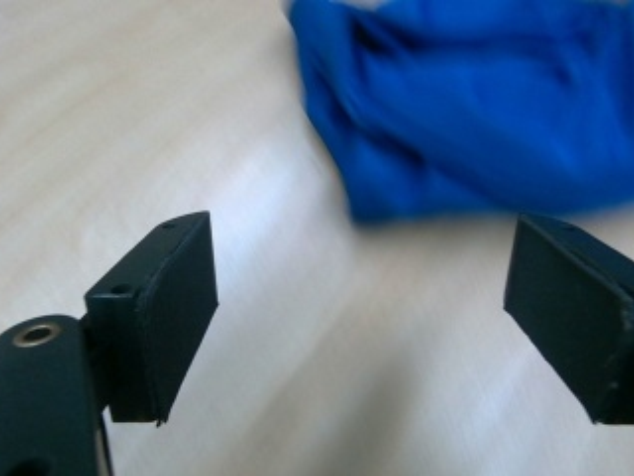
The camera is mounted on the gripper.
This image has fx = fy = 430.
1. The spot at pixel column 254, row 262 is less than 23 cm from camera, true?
Yes
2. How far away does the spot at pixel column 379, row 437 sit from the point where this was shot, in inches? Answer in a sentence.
The z-distance from the camera to the spot at pixel column 379, row 437 is 5.1 in.
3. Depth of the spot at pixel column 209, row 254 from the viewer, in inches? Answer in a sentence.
From where the picture was taken, the spot at pixel column 209, row 254 is about 3.9 in away.
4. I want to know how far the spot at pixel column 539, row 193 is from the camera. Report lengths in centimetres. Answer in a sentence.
In camera coordinates, the spot at pixel column 539, row 193 has a depth of 16.4 cm.
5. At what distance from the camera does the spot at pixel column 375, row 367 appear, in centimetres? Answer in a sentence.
Measured from the camera, the spot at pixel column 375, row 367 is 13.9 cm away.
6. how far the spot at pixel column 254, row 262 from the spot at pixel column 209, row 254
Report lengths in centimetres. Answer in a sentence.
The direct distance between the spot at pixel column 254, row 262 and the spot at pixel column 209, row 254 works out to 5.7 cm.
